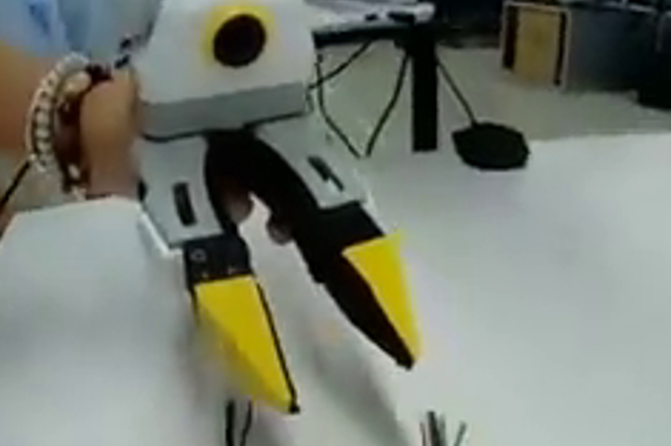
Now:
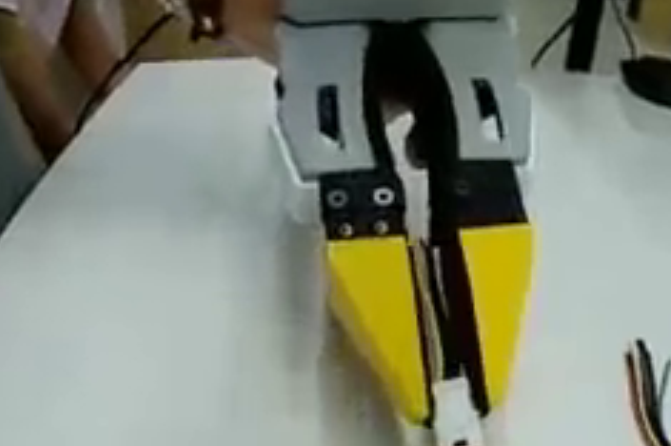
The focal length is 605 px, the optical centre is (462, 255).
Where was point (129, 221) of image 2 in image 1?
[11, 370]
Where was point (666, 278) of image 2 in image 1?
[471, 344]
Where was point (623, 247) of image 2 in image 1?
[432, 322]
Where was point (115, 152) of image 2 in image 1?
out of view
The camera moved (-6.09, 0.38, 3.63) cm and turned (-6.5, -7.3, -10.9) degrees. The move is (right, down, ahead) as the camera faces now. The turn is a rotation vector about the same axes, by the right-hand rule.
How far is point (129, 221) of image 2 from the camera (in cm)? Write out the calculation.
In image 1: (11, 370)
Lens distortion: too large to triangulate
Depth by eye ≈ 26.8 cm
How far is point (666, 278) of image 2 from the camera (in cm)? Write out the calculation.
In image 1: (471, 344)
Lens distortion: too large to triangulate
Depth by eye ≈ 28.6 cm
